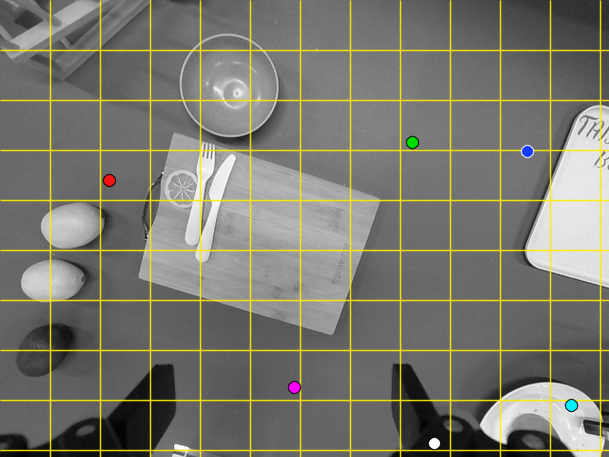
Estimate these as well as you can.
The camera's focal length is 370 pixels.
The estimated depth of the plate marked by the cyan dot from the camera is 64 cm.
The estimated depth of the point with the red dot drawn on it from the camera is 58 cm.
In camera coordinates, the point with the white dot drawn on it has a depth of 10 cm.
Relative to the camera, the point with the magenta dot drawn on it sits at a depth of 64 cm.
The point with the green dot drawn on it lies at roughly 57 cm from the camera.
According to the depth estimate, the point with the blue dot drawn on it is 58 cm from the camera.
